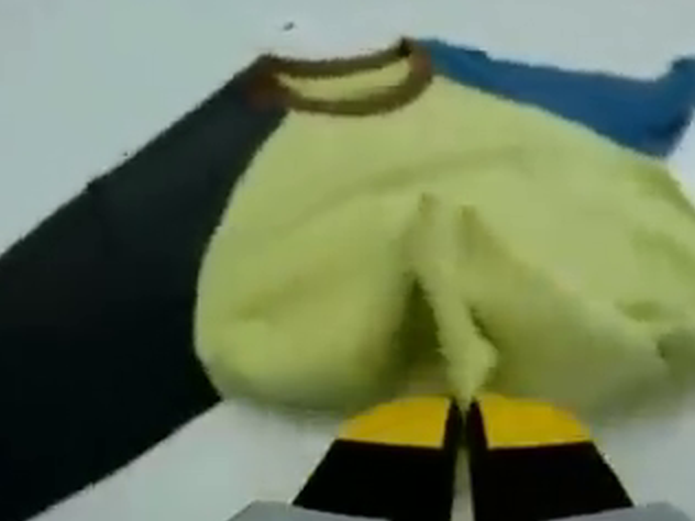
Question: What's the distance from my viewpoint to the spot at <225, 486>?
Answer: About 172 millimeters

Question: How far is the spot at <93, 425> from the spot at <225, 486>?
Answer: About 64 millimeters

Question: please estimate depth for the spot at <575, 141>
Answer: About 304 millimeters

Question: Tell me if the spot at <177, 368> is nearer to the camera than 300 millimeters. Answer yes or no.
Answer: Yes

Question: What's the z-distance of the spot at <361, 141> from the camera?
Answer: About 282 millimeters

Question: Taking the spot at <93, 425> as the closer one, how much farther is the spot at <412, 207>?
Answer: About 78 millimeters

